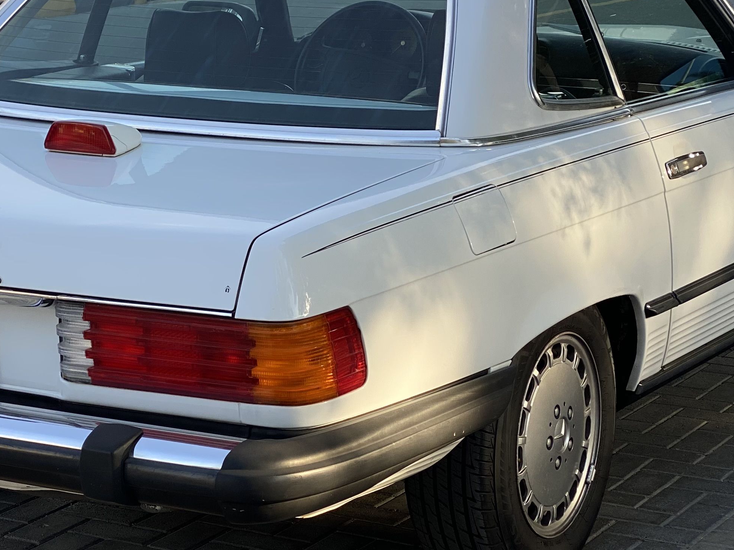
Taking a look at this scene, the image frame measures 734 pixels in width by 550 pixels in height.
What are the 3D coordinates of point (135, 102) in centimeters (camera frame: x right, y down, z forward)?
(-55, -41, 434)

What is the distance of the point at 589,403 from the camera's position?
4.28 metres

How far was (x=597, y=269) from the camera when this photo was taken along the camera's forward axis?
413cm

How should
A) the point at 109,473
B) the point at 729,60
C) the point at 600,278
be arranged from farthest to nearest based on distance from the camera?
the point at 729,60 → the point at 600,278 → the point at 109,473

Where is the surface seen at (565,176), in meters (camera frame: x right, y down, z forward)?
(0.44, -0.22, 4.08)

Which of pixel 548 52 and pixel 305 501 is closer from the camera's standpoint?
pixel 305 501

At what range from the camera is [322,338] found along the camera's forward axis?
3.39 m

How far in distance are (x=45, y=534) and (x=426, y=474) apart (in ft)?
3.62

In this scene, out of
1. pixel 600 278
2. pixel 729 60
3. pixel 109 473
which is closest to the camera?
pixel 109 473

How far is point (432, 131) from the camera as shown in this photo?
4.05 meters

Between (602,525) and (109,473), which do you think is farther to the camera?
(602,525)

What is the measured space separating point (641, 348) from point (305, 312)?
1336 mm

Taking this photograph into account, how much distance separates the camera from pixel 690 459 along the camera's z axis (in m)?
5.18

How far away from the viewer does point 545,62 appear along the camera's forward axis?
437cm

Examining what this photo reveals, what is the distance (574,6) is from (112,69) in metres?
1.16

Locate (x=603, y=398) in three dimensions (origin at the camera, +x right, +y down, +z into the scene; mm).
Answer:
(554, 290, 4296)

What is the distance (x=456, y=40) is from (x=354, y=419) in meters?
1.07

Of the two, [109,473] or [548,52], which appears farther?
[548,52]

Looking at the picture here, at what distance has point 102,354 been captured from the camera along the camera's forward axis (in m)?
3.47

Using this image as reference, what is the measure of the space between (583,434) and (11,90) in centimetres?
164

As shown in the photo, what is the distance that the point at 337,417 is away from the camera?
346cm

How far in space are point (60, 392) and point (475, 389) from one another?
0.84 meters

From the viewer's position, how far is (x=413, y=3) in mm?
4292
